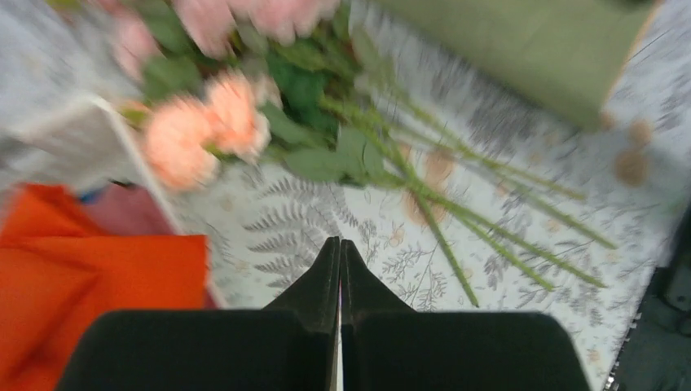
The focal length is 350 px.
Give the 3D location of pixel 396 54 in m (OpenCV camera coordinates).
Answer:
(0.051, -0.149, 0.358)

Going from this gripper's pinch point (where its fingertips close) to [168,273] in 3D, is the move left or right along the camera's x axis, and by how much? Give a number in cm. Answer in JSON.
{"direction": "left", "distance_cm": 11.3}

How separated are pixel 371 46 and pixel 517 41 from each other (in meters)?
0.192

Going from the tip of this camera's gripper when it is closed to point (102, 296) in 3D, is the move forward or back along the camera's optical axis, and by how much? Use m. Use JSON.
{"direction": "forward", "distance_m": 0.061}

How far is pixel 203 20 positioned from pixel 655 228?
1.531 ft

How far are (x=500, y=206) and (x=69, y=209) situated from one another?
1.189 ft

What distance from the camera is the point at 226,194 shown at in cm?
32.8

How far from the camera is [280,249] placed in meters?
0.327

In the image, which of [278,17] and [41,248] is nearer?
[41,248]

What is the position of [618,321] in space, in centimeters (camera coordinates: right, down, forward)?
(27.1, 12.2, 34.5)

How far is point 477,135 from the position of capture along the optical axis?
356mm

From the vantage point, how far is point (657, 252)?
0.357m

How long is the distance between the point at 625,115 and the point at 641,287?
0.593 ft

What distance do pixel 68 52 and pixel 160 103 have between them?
4.71 inches

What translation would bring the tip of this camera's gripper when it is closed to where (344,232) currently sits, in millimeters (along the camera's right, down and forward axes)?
(-1, 13, 184)

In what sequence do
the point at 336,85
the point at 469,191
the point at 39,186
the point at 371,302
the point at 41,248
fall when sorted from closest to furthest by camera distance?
the point at 371,302 < the point at 41,248 < the point at 39,186 < the point at 336,85 < the point at 469,191

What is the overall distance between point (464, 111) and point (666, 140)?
226 millimetres

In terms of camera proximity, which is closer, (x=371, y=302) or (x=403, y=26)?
(x=371, y=302)

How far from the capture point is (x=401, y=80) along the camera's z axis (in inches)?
14.00

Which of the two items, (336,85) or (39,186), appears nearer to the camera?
(39,186)

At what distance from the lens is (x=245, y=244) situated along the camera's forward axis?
32.5 centimetres

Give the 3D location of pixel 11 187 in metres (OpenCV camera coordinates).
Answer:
(-0.303, -0.010, 0.312)

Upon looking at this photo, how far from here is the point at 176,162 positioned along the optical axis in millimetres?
273

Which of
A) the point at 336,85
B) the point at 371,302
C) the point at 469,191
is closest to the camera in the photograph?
the point at 371,302

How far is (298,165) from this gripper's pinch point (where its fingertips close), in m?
0.179

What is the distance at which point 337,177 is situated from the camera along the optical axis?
321mm

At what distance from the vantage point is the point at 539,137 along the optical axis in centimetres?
36.1
